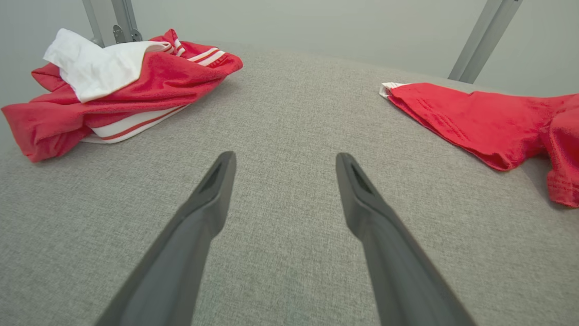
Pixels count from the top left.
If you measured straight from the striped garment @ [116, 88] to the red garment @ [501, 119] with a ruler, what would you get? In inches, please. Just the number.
14.9

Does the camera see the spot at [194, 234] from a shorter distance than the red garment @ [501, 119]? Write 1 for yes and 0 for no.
1

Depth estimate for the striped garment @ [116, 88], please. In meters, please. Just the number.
0.200

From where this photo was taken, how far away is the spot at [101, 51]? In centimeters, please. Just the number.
21.9

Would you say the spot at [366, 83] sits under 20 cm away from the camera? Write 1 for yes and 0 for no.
0

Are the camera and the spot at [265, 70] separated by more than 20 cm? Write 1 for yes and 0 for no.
1

